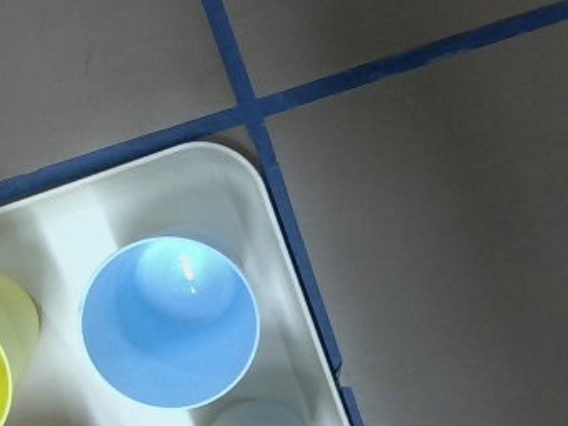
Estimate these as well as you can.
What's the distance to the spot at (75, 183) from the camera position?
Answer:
around 0.391 meters
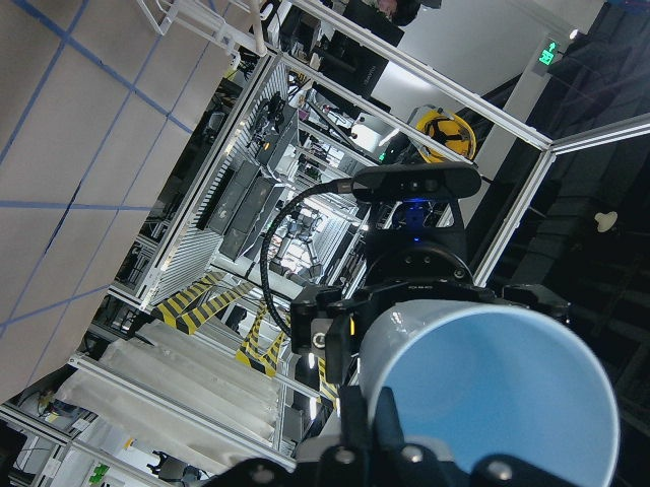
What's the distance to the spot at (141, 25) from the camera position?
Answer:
around 0.753 meters
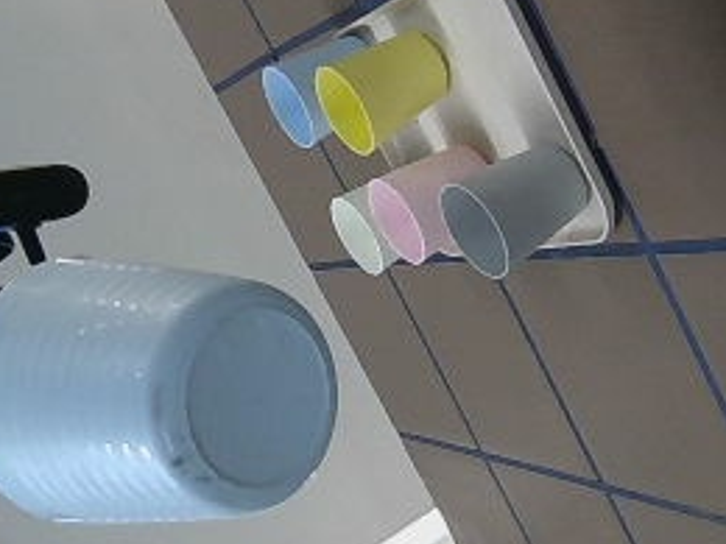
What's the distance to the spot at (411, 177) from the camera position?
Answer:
around 1.028 meters
